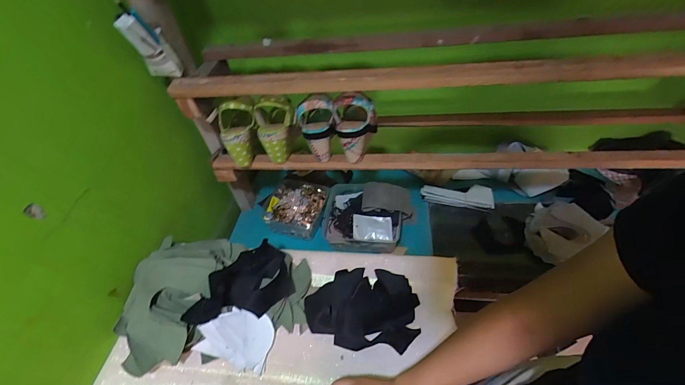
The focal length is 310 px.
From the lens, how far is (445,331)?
1.784ft

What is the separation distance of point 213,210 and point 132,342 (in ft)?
1.403

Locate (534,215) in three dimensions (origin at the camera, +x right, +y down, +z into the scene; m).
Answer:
(0.490, 0.059, 0.788)

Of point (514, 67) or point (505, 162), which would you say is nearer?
point (514, 67)

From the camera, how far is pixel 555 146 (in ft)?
3.273

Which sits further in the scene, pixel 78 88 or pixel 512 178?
pixel 512 178

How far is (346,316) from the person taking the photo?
0.545m

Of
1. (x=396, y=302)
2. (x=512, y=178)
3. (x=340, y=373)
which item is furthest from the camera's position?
(x=512, y=178)

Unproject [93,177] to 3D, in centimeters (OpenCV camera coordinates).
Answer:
(-45.6, -2.8, 56.5)

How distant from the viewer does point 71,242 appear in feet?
1.715

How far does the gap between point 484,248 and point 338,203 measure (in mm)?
407

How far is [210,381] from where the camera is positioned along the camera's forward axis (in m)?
0.520

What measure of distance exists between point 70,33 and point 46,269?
0.376 meters

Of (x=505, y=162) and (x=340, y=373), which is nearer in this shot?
(x=340, y=373)

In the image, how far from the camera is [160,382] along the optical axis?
525 millimetres

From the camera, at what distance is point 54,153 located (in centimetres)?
51.4

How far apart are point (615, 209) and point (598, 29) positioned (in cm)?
47.3

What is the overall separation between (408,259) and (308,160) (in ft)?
1.006

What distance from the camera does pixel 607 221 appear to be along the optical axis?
2.634 feet

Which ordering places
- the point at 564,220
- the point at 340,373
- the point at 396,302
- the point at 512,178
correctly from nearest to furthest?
the point at 340,373 → the point at 396,302 → the point at 564,220 → the point at 512,178

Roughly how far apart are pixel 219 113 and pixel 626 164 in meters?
0.838

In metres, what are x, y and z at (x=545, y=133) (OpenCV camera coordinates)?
(0.620, -0.179, 0.946)

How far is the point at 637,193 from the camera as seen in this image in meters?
0.873
